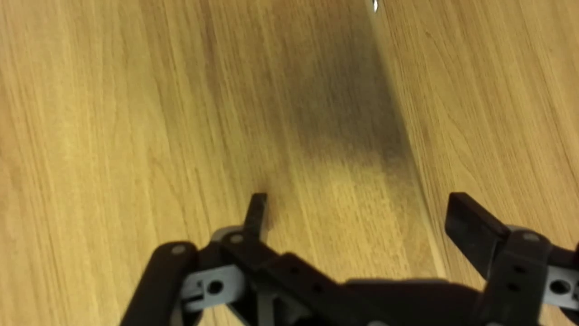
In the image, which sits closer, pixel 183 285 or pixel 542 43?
pixel 183 285

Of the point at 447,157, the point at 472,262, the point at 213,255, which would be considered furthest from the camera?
the point at 447,157

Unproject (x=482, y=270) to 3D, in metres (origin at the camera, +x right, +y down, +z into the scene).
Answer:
(0.076, 0.043, 0.132)

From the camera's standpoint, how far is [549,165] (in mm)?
350

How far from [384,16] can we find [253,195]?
27.9 cm

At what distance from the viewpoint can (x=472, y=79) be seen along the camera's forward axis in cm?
34.8

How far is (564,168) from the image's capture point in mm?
351

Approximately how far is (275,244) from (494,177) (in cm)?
28.3

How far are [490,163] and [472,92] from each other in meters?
0.08

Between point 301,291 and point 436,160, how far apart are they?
294 millimetres

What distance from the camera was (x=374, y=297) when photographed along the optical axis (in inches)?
3.54

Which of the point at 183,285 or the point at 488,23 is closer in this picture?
the point at 183,285

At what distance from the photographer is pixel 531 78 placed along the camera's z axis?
354mm

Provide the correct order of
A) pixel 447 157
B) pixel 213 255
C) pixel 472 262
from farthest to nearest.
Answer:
pixel 447 157
pixel 472 262
pixel 213 255

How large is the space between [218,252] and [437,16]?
1.143ft

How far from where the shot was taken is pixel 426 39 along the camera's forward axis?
0.35 m

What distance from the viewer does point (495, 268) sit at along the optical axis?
92 millimetres

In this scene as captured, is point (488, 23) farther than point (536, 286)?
Yes

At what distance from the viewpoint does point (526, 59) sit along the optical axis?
0.35 metres

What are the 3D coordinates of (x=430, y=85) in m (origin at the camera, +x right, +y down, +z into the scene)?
(0.143, -0.080, 0.342)

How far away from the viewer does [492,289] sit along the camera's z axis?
0.274 ft

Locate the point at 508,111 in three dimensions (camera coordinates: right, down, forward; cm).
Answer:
(22.8, -5.5, 34.9)

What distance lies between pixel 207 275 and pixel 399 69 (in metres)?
0.30
